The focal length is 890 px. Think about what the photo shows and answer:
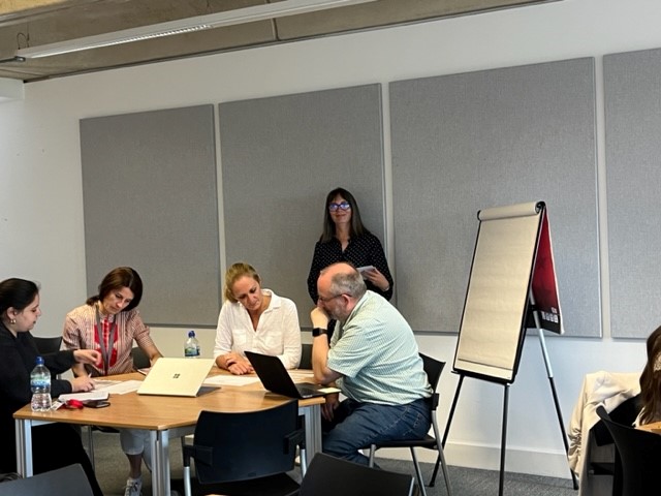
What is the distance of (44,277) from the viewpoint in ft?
25.7

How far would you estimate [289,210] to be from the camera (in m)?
6.58

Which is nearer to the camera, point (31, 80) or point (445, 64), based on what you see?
point (445, 64)

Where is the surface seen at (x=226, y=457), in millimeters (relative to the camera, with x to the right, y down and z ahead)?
(-433, 872, 3717)

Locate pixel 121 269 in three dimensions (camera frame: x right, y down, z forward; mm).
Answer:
(-1234, 125, 5262)

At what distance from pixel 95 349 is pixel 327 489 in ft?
9.55

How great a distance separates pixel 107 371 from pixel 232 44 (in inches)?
109

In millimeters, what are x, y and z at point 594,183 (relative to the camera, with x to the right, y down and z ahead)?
(1606, -393, 5426)

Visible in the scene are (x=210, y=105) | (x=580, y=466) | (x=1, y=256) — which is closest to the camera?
(x=580, y=466)

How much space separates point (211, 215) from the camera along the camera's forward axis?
691cm

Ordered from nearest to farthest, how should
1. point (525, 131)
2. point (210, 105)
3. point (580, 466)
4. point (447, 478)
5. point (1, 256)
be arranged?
point (580, 466) → point (447, 478) → point (525, 131) → point (210, 105) → point (1, 256)

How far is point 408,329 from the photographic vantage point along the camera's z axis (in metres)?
4.54

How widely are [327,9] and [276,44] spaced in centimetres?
58

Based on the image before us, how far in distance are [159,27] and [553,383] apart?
10.9ft

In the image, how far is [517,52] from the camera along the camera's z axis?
5.66 metres

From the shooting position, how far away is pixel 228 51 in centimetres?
680

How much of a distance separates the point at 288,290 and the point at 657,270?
262cm

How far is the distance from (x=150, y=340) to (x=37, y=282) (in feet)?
9.23

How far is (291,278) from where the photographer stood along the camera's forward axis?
21.6ft

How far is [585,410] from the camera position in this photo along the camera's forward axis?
12.6ft

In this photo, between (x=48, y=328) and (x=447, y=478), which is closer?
(x=447, y=478)

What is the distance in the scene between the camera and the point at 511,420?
5777 mm

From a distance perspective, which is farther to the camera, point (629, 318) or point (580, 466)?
point (629, 318)
